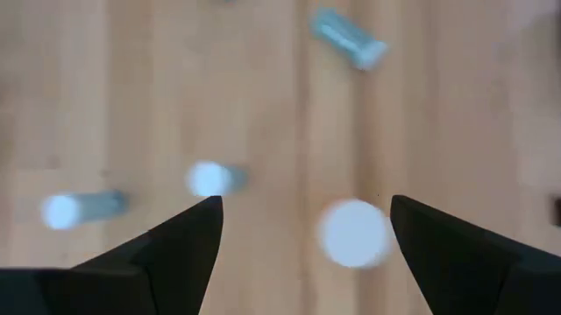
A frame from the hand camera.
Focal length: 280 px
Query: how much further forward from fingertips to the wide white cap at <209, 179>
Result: 8.5 cm
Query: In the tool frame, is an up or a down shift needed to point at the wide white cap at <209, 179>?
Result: down
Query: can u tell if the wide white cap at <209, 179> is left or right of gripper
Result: left
